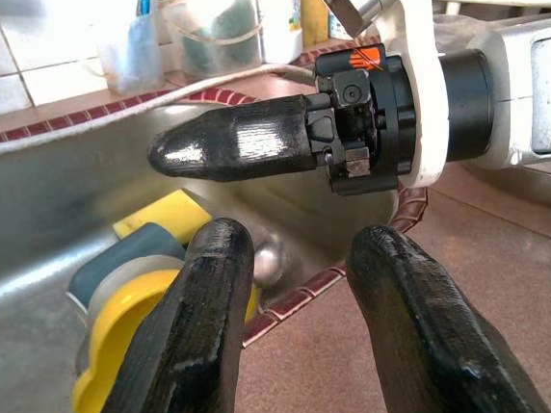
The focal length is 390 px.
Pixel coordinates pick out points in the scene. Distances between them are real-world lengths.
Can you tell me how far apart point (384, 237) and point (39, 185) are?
381mm

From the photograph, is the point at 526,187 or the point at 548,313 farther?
the point at 526,187

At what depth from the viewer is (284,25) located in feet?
1.590

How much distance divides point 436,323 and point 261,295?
1.038 ft

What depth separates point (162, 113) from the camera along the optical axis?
42.5 centimetres

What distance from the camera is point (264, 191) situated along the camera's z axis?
0.426 m

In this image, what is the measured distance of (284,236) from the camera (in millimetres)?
416

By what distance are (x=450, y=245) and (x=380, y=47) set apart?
0.100 metres

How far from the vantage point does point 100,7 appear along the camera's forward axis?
0.432 meters

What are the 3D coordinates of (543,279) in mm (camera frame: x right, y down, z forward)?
(116, 32, 168)

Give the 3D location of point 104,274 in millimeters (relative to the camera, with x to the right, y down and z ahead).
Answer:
(-138, 55, 311)

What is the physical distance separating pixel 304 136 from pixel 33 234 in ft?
1.159

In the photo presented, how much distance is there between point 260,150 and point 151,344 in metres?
0.104

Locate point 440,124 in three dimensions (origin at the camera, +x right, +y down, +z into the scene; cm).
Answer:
(6.2, -3.1, 14.7)

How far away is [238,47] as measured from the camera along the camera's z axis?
0.434m

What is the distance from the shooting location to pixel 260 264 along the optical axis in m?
0.396

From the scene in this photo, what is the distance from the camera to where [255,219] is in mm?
446

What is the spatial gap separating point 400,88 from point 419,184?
41mm

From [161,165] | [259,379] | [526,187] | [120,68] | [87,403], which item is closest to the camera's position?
[259,379]

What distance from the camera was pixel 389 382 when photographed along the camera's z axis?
7.6 cm

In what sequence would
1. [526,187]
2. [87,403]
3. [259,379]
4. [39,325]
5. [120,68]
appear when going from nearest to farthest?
1. [259,379]
2. [526,187]
3. [87,403]
4. [39,325]
5. [120,68]

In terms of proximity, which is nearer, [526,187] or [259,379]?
[259,379]

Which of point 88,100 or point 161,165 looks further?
point 88,100
